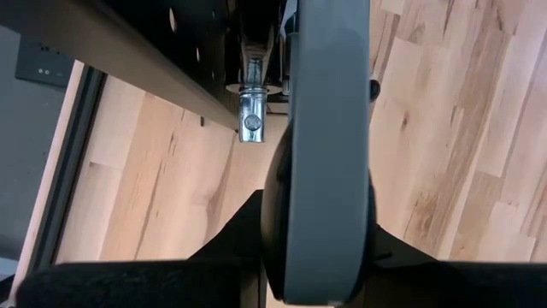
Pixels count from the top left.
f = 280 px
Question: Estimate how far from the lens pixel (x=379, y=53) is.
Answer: 393 mm

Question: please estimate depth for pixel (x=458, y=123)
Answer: 408 mm

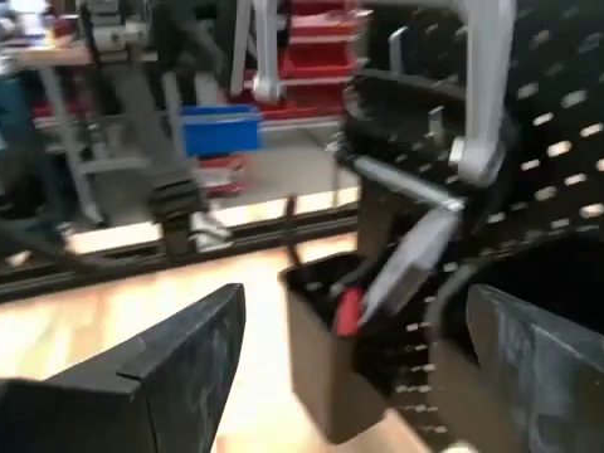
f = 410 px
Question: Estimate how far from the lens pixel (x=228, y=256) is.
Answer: 710 mm

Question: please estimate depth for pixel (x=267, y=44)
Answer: 262 mm

